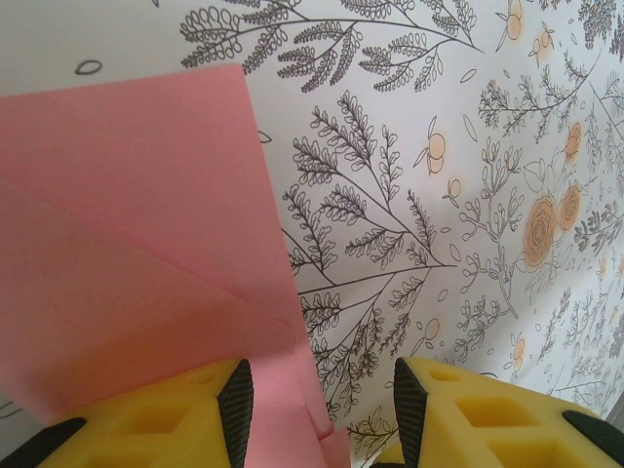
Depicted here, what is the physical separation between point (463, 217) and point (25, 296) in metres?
0.138

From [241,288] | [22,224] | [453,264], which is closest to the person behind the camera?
[22,224]

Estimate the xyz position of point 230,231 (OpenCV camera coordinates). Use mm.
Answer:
(-19, -1, 86)

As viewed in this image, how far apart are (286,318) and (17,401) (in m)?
0.057

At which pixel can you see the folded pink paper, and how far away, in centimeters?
[136, 244], 7.4 centimeters

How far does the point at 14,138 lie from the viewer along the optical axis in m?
0.060

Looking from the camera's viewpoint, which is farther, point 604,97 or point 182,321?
point 604,97

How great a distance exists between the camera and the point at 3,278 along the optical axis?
6.2 cm

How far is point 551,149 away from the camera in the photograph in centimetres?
19.1

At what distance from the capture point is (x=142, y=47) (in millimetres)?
69

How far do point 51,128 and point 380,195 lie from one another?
0.084 meters

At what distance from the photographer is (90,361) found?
0.236 ft

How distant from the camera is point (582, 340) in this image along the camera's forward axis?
287 millimetres

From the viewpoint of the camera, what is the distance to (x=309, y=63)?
0.093 m

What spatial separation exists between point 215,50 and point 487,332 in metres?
0.168

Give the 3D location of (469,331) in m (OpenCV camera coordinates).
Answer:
(0.069, 0.043, 0.169)

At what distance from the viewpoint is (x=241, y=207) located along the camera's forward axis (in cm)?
8.7

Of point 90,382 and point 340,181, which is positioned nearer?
point 90,382
